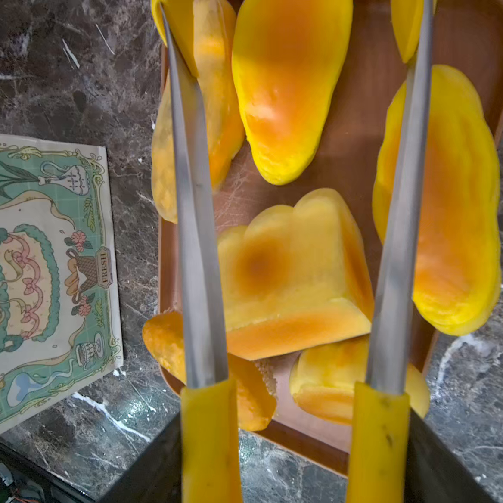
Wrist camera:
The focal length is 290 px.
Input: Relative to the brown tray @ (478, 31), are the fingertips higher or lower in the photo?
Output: lower
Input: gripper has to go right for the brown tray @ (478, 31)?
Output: yes
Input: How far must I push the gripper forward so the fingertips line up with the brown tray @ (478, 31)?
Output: 12.5cm
